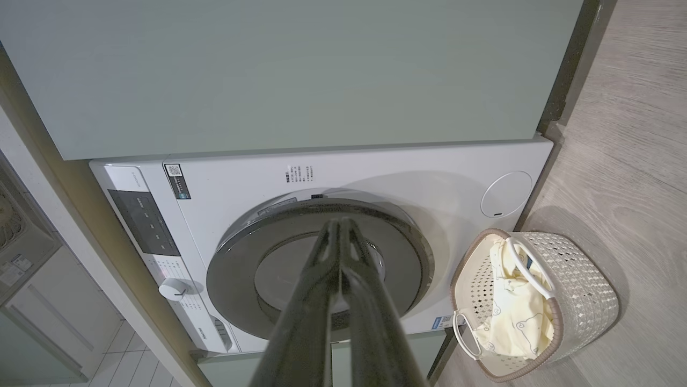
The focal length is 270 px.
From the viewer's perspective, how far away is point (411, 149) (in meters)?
0.440

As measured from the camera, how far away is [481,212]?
533 mm

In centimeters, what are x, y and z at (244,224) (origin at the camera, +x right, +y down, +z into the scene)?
(-17.4, 5.8, 47.1)

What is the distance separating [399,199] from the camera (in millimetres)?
489

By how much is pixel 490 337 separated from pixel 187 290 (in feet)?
2.109

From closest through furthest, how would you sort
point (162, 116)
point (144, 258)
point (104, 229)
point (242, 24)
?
point (242, 24) < point (162, 116) < point (104, 229) < point (144, 258)

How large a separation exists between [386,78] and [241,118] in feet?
0.711

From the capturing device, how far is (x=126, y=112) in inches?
14.22

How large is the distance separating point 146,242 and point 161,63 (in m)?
0.353

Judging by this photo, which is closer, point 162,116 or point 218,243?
point 162,116

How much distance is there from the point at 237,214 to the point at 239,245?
2.33 inches

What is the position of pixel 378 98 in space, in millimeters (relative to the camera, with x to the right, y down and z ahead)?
(54, -139, 387)

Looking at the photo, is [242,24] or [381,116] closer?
[242,24]

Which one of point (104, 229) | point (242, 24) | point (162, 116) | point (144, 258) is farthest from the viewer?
point (144, 258)

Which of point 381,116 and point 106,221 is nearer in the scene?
point 381,116

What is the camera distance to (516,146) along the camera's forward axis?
462 millimetres

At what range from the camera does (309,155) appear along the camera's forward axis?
42.3cm

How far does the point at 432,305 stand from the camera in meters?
0.698

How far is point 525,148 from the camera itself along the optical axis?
0.465m

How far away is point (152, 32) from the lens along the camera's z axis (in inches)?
12.40

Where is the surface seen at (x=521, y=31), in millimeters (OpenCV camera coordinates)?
(257, -229, 362)

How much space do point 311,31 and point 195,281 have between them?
1.773 ft

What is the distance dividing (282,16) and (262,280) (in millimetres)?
496
